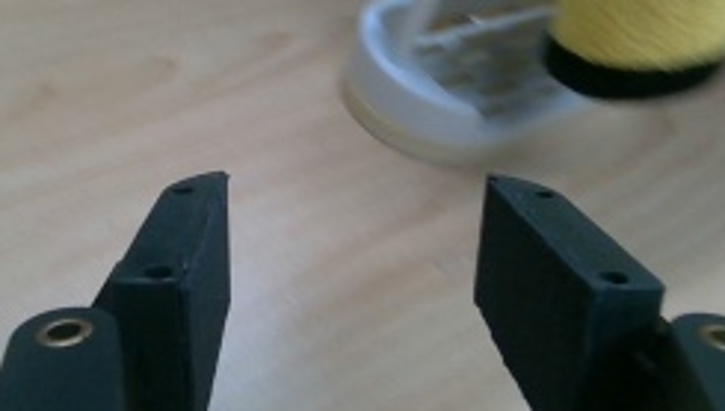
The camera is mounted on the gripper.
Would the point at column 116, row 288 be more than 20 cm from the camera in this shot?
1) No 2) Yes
1) No
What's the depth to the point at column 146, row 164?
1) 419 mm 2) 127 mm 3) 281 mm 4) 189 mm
4) 189 mm
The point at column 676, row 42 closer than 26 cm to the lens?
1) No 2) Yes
2) Yes
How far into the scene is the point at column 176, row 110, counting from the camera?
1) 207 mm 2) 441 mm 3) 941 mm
1) 207 mm
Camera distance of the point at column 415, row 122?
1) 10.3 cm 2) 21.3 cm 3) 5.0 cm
2) 21.3 cm
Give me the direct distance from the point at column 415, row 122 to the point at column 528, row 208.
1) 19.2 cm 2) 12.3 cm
2) 12.3 cm
